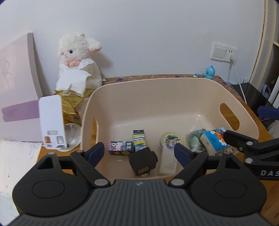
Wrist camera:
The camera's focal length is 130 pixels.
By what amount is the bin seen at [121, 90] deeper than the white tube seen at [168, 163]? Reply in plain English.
3.7 centimeters, approximately.
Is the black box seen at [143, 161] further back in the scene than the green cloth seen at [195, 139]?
no
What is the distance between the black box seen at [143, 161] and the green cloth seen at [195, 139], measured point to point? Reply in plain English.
That's roughly 12.7 centimeters.
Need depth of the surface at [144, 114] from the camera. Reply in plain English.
The depth is 32.8 centimeters.
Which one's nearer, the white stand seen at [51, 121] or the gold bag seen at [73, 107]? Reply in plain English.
The white stand is nearer the lens.
